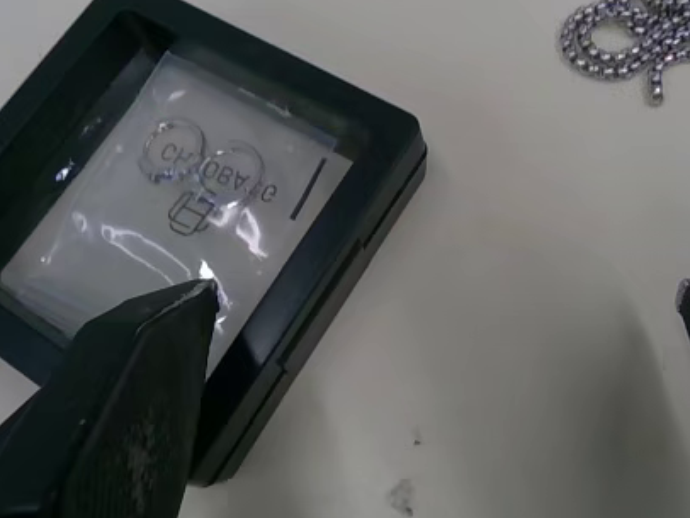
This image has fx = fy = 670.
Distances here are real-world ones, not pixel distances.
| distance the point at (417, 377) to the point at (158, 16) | 8.2 cm |
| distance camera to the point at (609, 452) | 10.7 cm |
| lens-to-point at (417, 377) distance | 11.6 cm |
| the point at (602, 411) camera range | 10.9 cm |
